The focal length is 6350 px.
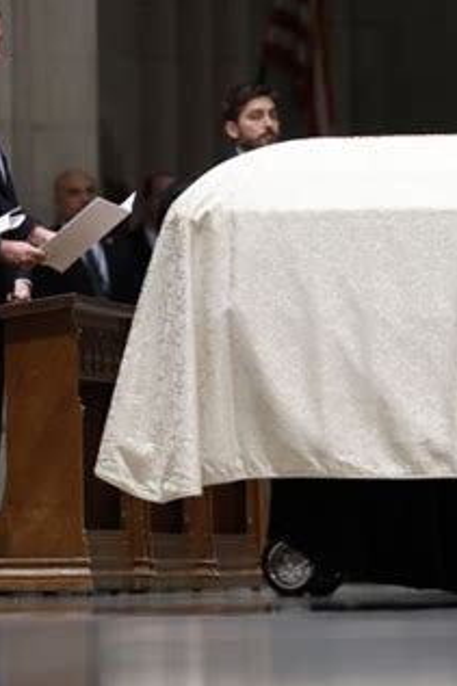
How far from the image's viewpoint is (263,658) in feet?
30.6

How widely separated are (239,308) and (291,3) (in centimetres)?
2500

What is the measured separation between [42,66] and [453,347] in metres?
15.6

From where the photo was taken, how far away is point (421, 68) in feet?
146

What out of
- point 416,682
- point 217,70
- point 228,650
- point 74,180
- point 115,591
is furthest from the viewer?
point 217,70

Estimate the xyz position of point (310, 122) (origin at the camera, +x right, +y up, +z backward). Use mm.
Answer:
(517, 1388, -39929)

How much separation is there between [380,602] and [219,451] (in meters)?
0.78

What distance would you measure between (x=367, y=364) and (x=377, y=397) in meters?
0.10

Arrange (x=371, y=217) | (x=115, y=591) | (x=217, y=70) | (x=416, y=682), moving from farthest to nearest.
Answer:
1. (x=217, y=70)
2. (x=115, y=591)
3. (x=371, y=217)
4. (x=416, y=682)

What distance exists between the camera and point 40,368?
17.8 metres

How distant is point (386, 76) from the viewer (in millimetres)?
44502

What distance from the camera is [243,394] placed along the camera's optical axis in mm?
14946

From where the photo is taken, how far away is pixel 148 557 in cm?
1895

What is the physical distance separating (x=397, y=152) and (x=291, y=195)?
28 cm

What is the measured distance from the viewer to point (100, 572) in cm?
1790

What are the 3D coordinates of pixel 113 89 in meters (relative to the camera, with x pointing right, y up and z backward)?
(-0.60, 1.32, -33.04)

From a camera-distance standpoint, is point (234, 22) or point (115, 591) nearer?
point (115, 591)

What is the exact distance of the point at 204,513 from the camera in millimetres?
20355

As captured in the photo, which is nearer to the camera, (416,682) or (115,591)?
(416,682)

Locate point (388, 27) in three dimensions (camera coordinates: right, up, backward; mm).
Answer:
(1125, 2220, -44631)

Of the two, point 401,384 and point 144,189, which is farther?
point 144,189

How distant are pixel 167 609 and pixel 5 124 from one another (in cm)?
1379

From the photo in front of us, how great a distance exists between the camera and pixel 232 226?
14.9 meters
